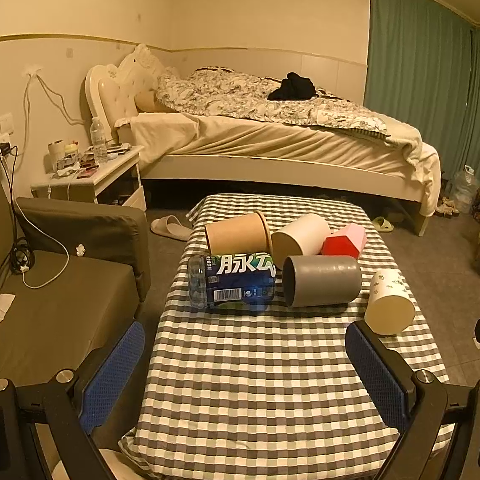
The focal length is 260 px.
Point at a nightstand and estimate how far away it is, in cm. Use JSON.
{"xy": [94, 176], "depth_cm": 85.0}
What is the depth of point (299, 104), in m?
1.315
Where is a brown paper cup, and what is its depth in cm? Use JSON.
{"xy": [236, 233], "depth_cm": 37.0}
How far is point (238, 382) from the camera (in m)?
0.261
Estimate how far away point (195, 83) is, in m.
1.434
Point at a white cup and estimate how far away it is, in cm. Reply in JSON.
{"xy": [302, 233], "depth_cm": 38.6}
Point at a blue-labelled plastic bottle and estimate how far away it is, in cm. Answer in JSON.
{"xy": [230, 281], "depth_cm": 31.3}
